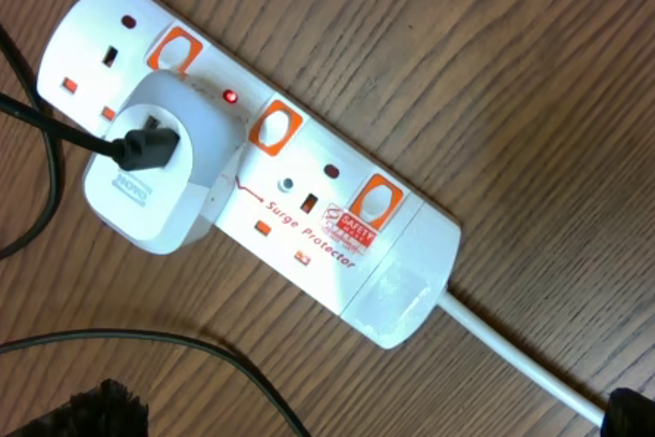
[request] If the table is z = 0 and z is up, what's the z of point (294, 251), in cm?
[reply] 2.6
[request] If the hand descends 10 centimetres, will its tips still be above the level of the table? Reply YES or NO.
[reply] YES
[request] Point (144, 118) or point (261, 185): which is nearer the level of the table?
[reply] point (261, 185)
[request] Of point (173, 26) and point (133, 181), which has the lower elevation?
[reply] point (173, 26)
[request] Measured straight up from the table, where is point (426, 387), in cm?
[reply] 0.0
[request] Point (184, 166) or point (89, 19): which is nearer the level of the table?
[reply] point (89, 19)
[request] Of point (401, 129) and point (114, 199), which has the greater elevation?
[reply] point (114, 199)
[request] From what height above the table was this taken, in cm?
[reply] 22.7
